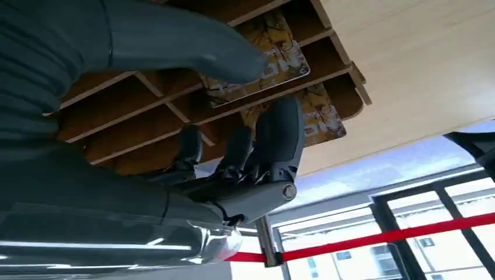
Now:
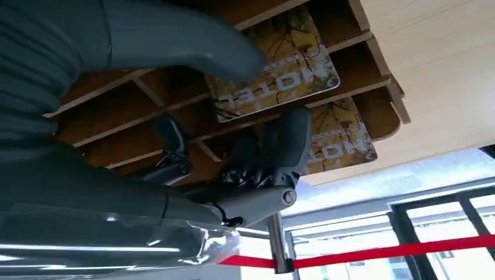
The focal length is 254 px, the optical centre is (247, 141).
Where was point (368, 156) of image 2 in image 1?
[338, 133]
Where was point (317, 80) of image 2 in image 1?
[292, 69]
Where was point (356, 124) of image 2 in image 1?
[328, 107]
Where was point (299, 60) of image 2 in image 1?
[276, 53]
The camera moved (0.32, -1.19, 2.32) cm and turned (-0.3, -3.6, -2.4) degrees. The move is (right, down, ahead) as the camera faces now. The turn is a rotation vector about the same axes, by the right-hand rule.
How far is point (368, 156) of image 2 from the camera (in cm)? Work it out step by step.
In image 1: (338, 133)
Lens distortion: small
With the camera's turn undone = (338, 133) rotated by (0.3, 3.6, 2.4) degrees = (357, 136)
Disparity in y = 136 - 156 = -20 px
Pixels from centre = 136 - 141 = -5 px
Depth = (focal length * move down - pixels from centre * move ahead) / disparity = (254 * (-1.19) - (-5) * 2.32) / (-20) = (-302.26 - (-11.6)) / (-20) = -290.66 / (-20) = 14.5 cm
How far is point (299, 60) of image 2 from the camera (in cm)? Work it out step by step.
In image 1: (276, 53)
Lens distortion: small
With the camera's turn undone = (276, 53) rotated by (0.3, 3.6, 2.4) degrees = (296, 52)
Disparity in y = 52 - 60 = -8 px, too small to triangulate
Depth ≈ 11.6 cm
